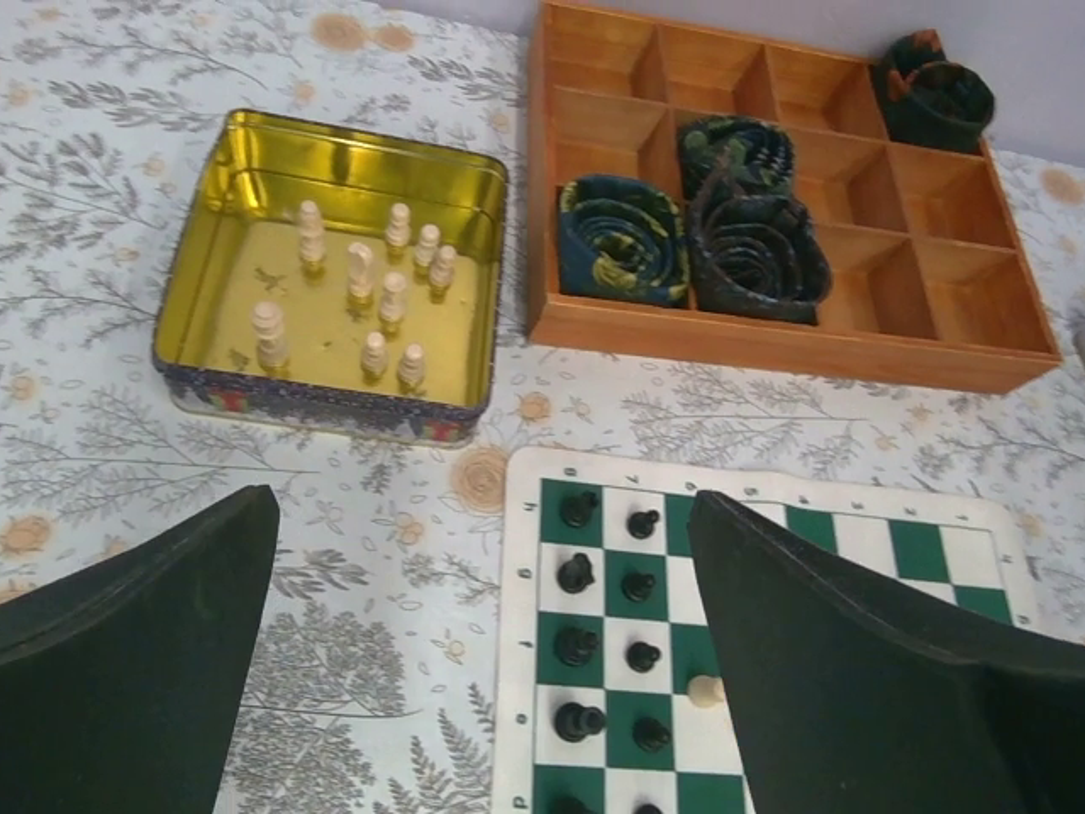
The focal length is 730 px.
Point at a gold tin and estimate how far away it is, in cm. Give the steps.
Position in the image: (285, 161)
Edges: (176, 253), (496, 306)
Apparent span = √((496 - 176)² + (306 - 253)²) = 324 px
Real span ≈ 17.9 cm
Distance from the camera = focal length × real span / apparent span = 730 × 17.9 / 324 = 40.3 cm
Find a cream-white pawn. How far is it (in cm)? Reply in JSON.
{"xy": [270, 338], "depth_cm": 38.8}
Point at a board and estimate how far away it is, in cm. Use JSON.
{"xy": [929, 538], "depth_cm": 44.7}
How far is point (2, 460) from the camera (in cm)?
36.6
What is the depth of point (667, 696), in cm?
37.8
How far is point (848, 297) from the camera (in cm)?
51.3
